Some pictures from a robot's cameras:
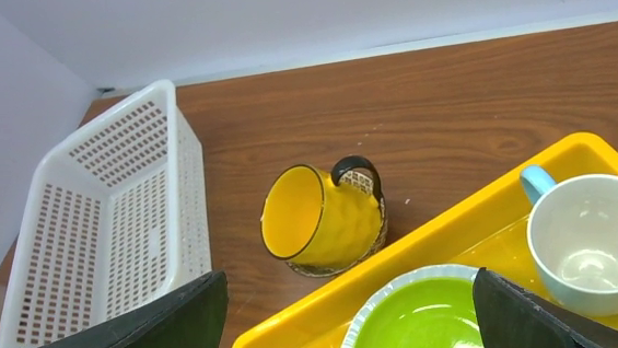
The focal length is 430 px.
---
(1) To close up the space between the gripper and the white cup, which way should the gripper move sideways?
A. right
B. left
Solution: A. right
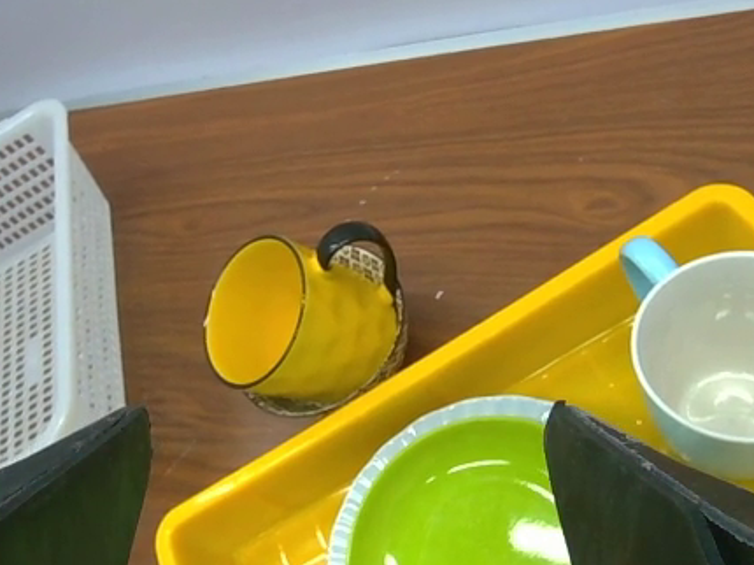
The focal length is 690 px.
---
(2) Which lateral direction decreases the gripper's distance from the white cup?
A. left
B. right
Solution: B. right
